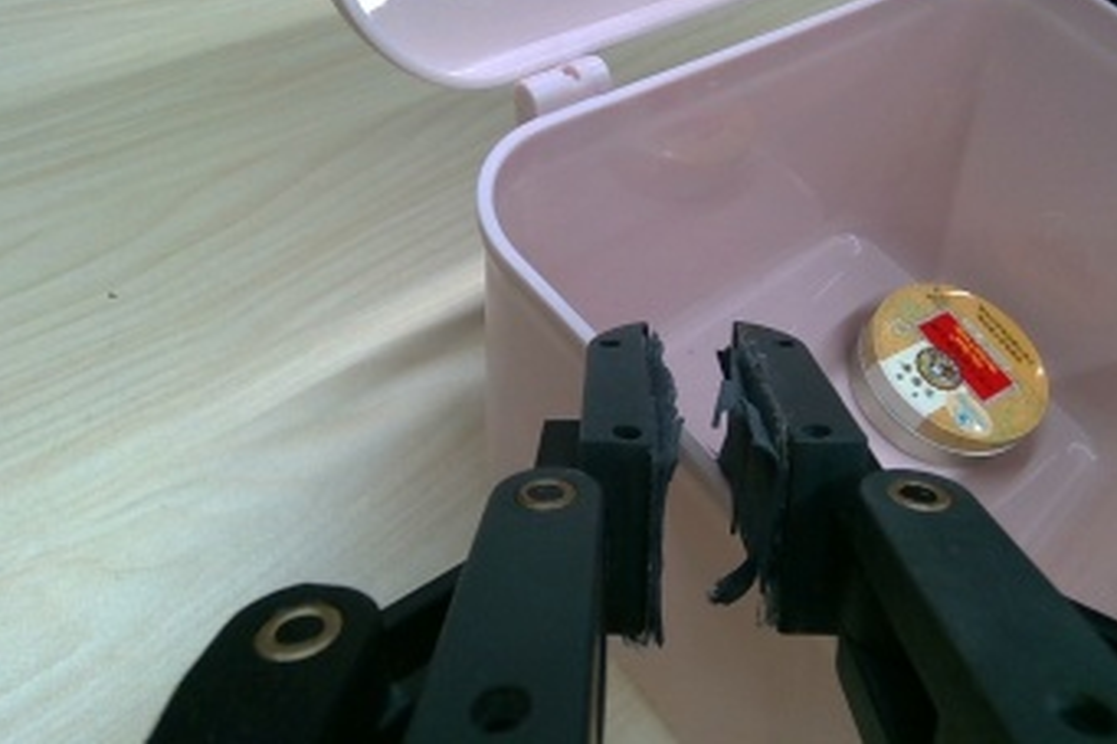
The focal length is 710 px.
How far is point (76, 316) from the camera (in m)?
0.236
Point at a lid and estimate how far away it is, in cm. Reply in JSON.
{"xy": [479, 21], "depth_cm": 16.3}
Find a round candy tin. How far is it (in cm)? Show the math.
Location: (948, 375)
Edge pixels: (877, 308), (1014, 444)
Span in the image = √((1014 - 877)² + (444 - 308)²) = 193 px
Actual span ≈ 6.7 cm
Distance from the camera = focal length · actual span / span in the image = 710 · 6.7 / 193 = 24.6 cm
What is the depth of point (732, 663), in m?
0.126
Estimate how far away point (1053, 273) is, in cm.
26.7
